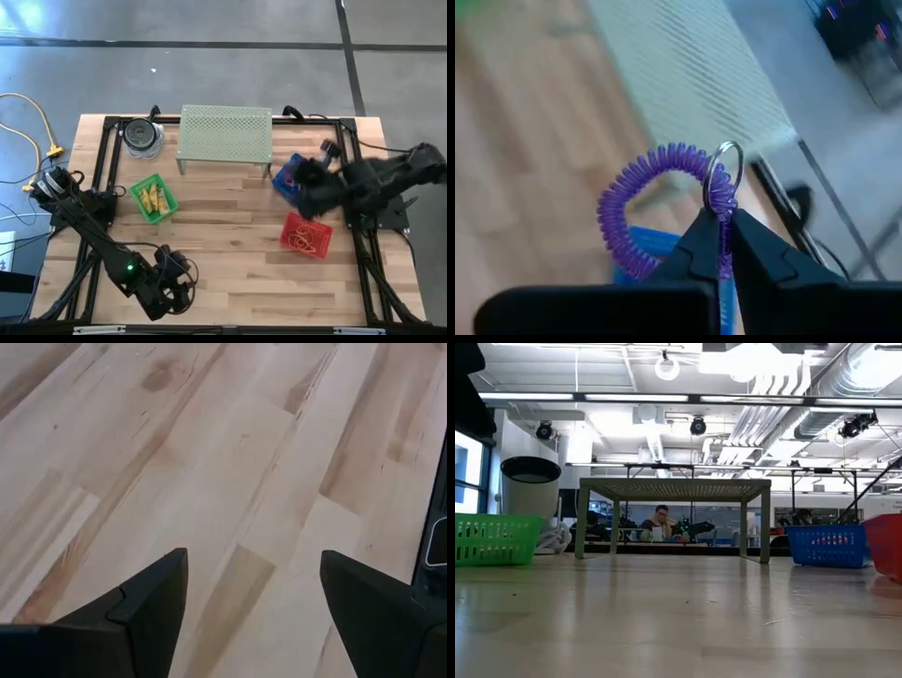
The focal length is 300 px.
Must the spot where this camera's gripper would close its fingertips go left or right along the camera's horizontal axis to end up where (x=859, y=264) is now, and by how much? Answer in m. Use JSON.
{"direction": "right", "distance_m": 1.248}

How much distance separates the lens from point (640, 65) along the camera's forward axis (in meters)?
0.348

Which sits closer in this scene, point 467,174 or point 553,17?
point 467,174

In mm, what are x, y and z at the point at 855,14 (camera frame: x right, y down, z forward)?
(1553, -1350, 2532)

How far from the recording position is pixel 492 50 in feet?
1.381

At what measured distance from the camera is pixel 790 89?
7.693 ft

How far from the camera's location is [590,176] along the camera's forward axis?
41.9 cm

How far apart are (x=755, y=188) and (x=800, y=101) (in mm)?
2084

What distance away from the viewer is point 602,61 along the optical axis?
49.5cm

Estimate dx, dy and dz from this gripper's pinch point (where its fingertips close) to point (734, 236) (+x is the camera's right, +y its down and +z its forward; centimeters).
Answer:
(-0.2, 0.1, -2.2)

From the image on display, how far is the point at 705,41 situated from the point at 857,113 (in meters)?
2.797

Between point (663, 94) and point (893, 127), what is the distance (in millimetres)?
3296

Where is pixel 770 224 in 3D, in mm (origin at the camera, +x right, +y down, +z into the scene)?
(165, 102, 526)

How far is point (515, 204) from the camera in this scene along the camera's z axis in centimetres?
36.7

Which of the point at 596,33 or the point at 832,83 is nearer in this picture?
the point at 596,33

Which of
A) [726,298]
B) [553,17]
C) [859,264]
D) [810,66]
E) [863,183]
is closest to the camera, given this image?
[726,298]

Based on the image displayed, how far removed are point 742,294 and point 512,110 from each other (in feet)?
1.355

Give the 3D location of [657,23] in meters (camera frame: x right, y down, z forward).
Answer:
(-0.026, -0.183, 0.384)

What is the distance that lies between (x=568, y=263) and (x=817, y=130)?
2317mm

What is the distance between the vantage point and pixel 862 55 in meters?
2.700

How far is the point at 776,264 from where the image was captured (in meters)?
0.064

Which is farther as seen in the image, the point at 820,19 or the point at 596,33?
the point at 820,19

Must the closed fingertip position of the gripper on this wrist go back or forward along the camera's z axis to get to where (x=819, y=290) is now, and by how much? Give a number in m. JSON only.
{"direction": "back", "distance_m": 0.067}

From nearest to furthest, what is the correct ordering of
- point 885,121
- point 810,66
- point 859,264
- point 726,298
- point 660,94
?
1. point 660,94
2. point 726,298
3. point 859,264
4. point 810,66
5. point 885,121

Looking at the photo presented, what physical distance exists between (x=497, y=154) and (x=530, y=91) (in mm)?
101

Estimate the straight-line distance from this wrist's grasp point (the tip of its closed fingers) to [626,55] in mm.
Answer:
287

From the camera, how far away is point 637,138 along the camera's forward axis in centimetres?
47.4
